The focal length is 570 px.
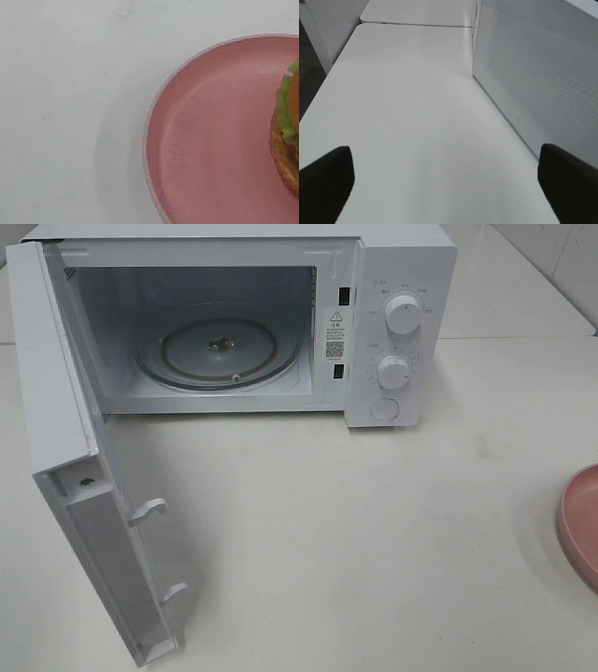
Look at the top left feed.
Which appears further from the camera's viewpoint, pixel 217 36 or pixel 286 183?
pixel 217 36

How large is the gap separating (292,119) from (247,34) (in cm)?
11.6

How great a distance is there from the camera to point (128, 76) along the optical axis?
1.503 feet

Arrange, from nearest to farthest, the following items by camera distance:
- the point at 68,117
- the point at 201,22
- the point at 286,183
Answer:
1. the point at 286,183
2. the point at 68,117
3. the point at 201,22

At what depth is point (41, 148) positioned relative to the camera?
417mm

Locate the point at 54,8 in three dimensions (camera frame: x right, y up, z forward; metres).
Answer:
(-0.085, 0.092, 0.507)

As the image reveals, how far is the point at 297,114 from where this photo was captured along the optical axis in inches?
13.53

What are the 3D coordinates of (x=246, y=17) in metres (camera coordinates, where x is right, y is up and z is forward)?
(0.085, 0.082, 0.498)

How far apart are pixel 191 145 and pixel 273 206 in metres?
0.069

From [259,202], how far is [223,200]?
0.077 ft

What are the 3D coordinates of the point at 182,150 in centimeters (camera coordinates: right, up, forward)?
(2.3, -2.7, 40.9)

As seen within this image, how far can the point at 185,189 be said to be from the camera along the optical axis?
391 millimetres

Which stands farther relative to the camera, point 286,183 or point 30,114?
point 30,114

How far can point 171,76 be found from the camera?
421 millimetres

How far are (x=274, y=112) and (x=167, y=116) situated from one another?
77mm

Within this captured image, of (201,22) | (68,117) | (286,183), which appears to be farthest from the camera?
(201,22)

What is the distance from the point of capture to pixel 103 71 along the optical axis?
461 mm

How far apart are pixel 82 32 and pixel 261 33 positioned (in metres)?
0.152

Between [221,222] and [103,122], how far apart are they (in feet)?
0.380

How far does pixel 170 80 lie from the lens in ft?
1.372

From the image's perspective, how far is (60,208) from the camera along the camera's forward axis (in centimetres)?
38.9

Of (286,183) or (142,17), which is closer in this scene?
(286,183)

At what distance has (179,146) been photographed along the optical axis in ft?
1.346
